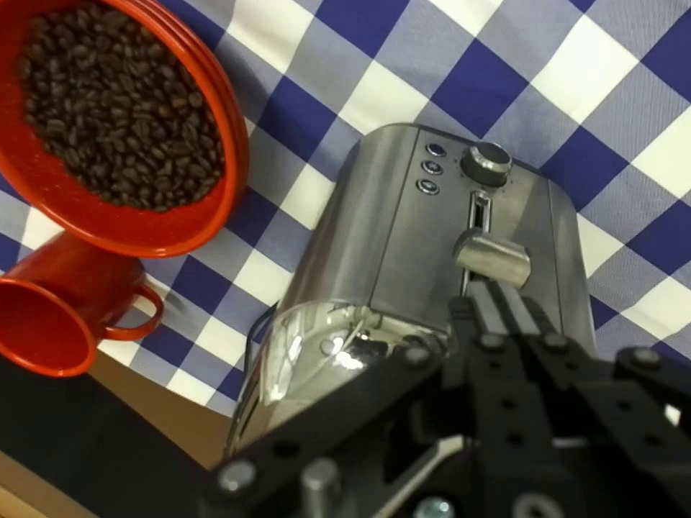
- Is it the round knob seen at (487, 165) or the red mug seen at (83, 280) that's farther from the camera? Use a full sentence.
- Of the round knob seen at (487, 165) and the red mug seen at (83, 280), the more distant from the viewpoint is the red mug.
